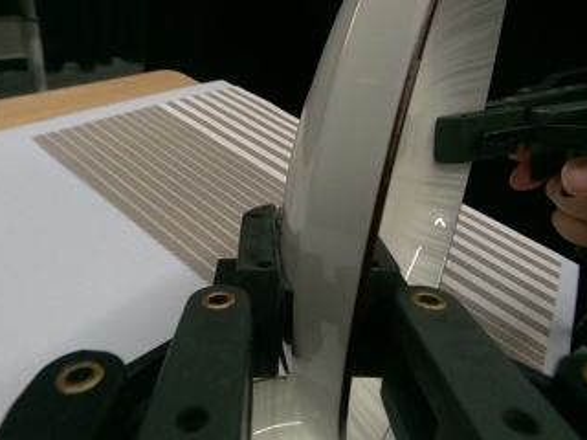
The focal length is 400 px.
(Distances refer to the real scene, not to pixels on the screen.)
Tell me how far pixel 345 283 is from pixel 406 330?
0.043ft

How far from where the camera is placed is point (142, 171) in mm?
358

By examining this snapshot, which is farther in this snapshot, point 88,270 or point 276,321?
point 88,270

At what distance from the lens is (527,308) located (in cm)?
35.3

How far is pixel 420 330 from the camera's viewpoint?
67 mm

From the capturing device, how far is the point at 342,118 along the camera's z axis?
69 millimetres

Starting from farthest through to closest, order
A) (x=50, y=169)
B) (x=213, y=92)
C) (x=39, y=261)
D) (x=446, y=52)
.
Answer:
(x=213, y=92) → (x=50, y=169) → (x=39, y=261) → (x=446, y=52)

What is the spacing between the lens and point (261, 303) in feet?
0.264

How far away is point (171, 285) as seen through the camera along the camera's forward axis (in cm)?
27.1

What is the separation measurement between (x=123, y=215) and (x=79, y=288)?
0.256ft

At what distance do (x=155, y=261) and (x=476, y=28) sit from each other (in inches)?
9.34

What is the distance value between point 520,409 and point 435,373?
0.44 inches

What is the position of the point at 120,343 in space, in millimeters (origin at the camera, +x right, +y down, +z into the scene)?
(-103, 74, 229)

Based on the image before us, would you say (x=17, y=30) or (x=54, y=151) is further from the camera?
(x=17, y=30)

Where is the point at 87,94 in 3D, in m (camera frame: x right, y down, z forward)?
(-0.250, -0.153, 0.462)

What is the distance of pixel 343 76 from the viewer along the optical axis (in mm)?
69

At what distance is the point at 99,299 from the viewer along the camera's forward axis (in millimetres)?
248

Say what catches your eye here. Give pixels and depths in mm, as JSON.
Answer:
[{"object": "plate", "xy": [349, 184], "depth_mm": 69}]
